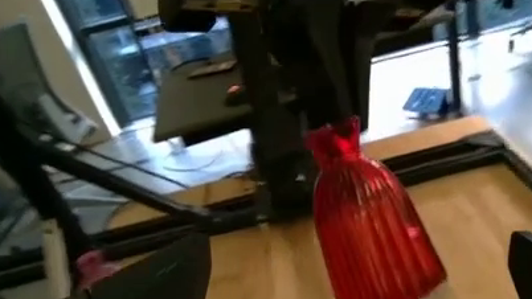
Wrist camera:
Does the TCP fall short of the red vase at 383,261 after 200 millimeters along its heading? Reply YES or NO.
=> NO
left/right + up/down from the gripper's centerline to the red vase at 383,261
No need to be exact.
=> Right: 22 millimeters / down: 68 millimeters
